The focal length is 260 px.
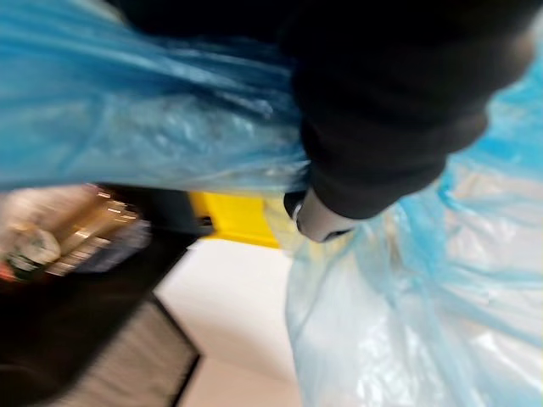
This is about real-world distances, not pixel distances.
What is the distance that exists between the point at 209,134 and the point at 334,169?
0.048m

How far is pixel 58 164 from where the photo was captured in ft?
0.330

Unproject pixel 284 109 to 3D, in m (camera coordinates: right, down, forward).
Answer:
(0.002, -0.035, 0.089)

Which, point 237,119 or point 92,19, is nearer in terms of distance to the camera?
point 92,19

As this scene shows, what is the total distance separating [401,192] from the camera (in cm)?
9.3

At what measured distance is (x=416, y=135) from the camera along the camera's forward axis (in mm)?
71

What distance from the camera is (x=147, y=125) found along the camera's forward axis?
0.302 feet

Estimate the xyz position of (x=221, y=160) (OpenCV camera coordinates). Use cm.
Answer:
(-2.3, -2.0, 10.2)

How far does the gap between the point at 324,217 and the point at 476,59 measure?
0.254 ft

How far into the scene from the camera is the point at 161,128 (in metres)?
0.094

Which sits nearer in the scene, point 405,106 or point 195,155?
point 405,106

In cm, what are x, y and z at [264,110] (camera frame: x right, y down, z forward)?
(-0.5, -3.5, 9.0)

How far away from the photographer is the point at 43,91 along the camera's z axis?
80 mm

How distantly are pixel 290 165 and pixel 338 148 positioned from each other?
30mm

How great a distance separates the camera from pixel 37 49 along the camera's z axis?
0.074m

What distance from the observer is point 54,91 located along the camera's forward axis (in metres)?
0.079

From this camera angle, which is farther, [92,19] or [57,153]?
[57,153]

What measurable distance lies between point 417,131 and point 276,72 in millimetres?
44

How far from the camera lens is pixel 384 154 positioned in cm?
7.8

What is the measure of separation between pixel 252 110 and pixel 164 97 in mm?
29

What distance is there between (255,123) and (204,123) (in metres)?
0.019
